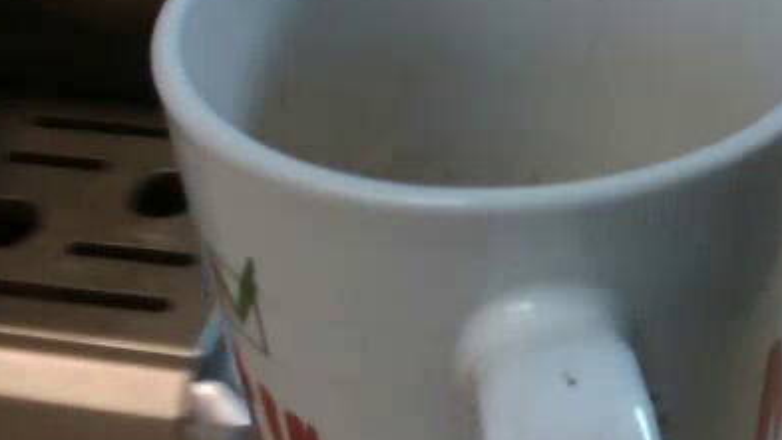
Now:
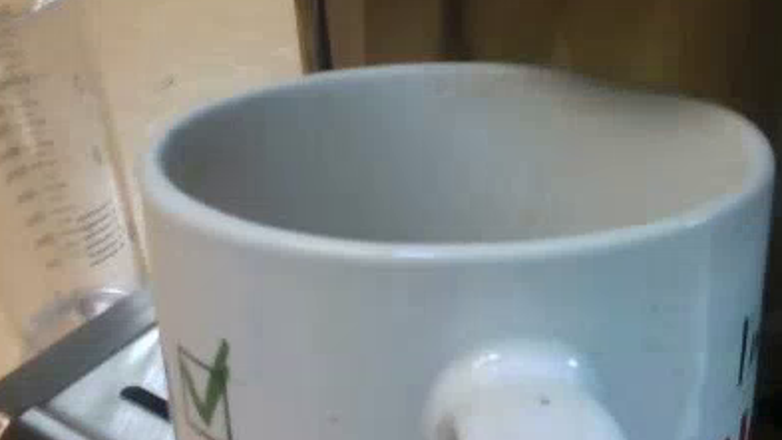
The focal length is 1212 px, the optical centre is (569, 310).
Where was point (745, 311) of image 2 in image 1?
moved
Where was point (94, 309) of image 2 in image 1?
out of view
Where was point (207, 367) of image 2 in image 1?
moved
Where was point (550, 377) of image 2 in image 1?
moved
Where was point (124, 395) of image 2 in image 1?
out of view
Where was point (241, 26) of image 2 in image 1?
out of view
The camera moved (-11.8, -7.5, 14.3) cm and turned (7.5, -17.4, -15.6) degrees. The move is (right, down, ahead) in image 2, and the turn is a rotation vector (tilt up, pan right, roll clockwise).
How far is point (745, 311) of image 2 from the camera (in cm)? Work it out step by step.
Same point in image 1: it moved, so can't triangulate
Estimated depth ≈ 15.1 cm
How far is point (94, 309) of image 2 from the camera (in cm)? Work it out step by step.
Same point in image 1: out of view, so can't triangulate
Estimated depth ≈ 35.8 cm
